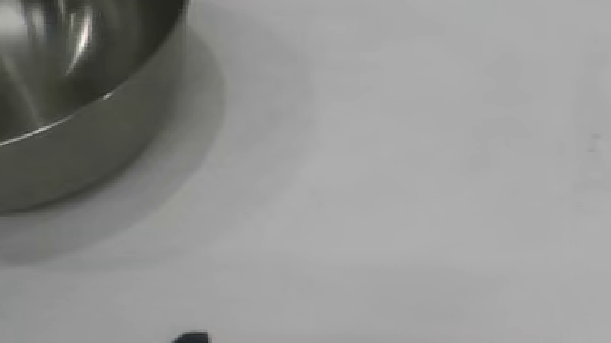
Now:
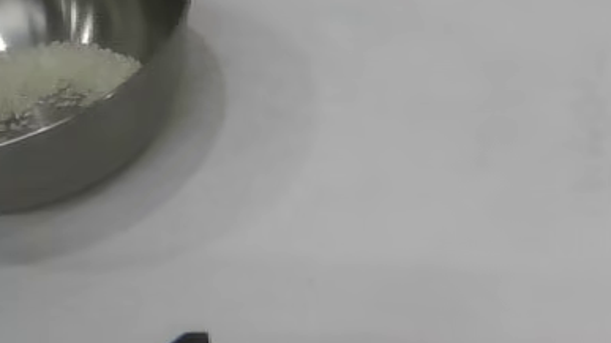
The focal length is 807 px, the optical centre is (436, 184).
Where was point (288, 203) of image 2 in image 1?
[287, 203]
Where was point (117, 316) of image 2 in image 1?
[116, 317]
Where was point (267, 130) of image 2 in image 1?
[266, 130]
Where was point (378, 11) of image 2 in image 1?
[377, 11]
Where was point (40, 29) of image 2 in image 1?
[38, 30]
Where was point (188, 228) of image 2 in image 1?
[187, 228]
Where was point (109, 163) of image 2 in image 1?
[108, 163]
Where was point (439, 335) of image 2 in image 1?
[439, 336]
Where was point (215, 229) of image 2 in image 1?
[214, 230]
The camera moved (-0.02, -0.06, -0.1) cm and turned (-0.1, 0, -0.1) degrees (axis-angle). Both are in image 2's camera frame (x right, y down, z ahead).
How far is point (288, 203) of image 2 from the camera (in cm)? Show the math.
Same point in image 1: (287, 203)
Lens distortion: small
Corrected for the turn = (287, 203) rotated by (0.1, 0, 0.1) degrees = (287, 201)
Disparity in y = 201 − 203 = -2 px, too small to triangulate
Depth ≈ 43.6 cm
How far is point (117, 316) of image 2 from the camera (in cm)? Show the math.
Same point in image 1: (116, 317)
Lens distortion: small
Corrected for the turn = (116, 317) rotated by (0.1, 0, 0.1) degrees = (116, 315)
Disparity in x = 116 − 117 = -1 px, too small to triangulate
Depth ≈ 39.1 cm
